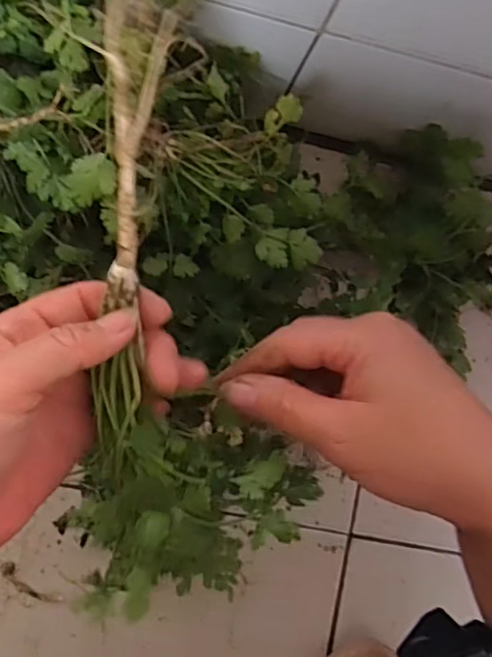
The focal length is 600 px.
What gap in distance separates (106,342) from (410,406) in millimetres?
118

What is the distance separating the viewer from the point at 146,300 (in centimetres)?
24.4

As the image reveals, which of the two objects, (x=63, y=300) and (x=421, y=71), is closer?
(x=63, y=300)

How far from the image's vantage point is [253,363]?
275mm

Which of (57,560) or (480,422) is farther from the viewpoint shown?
(57,560)

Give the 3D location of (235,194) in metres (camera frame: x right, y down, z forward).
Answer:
(-0.006, -0.079, 0.353)

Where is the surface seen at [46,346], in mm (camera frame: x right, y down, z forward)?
(-71, 6, 213)

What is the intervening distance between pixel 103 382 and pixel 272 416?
7.2cm

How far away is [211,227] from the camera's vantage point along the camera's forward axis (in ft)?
1.183

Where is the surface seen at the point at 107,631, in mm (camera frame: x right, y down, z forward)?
(-102, 223, 445)

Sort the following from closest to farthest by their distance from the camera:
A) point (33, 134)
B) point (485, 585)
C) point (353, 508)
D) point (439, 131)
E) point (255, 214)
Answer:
point (485, 585), point (33, 134), point (255, 214), point (439, 131), point (353, 508)

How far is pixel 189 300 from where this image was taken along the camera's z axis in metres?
0.388

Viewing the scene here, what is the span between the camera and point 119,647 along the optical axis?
1.463 feet

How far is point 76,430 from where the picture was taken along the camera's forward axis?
26.1 cm

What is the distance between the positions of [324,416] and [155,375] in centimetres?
7.0

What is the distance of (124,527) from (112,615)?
0.212 m

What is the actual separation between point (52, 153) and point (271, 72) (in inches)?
6.29

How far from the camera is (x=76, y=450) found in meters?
0.262

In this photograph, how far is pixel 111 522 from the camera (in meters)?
0.276

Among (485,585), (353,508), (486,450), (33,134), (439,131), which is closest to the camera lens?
(486,450)

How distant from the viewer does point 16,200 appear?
0.357 m

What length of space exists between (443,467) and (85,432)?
15.0cm

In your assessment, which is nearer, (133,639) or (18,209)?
(18,209)
